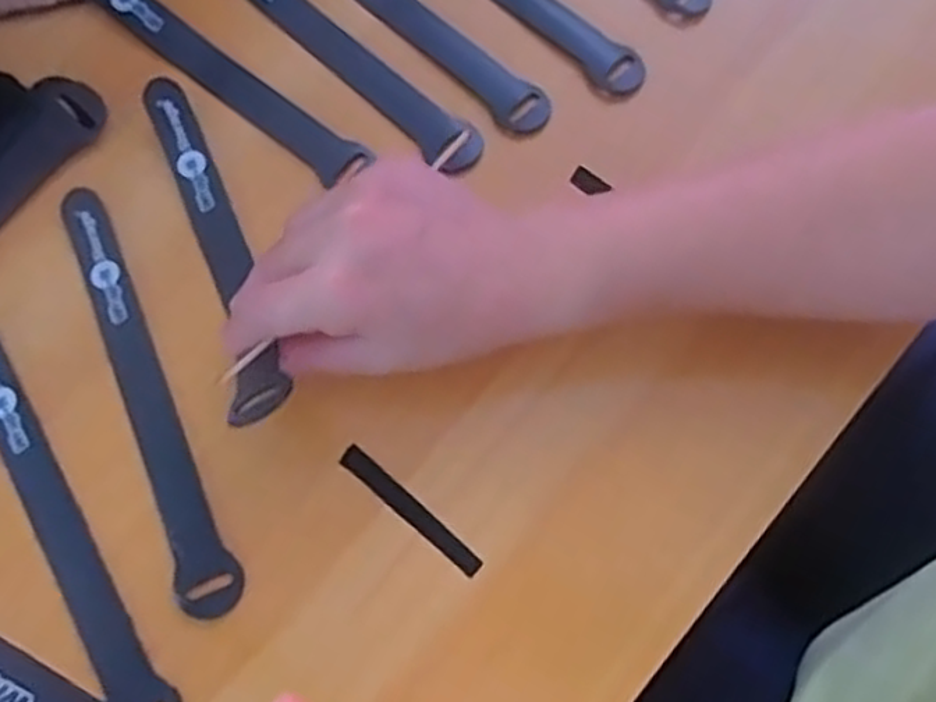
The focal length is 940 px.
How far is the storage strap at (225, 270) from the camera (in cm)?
40.5
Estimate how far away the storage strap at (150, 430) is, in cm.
39.4
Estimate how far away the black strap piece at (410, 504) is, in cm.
38.5
